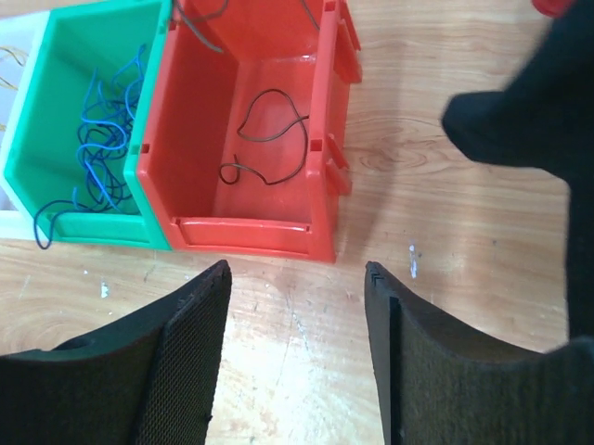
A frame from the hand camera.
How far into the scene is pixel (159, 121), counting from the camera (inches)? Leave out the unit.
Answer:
10.1
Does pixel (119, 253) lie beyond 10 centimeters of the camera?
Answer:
Yes.
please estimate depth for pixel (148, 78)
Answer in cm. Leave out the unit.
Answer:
26.9
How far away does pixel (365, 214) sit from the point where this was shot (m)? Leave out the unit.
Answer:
0.276
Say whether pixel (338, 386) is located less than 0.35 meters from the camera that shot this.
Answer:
Yes.
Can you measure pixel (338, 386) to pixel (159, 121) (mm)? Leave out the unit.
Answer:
204
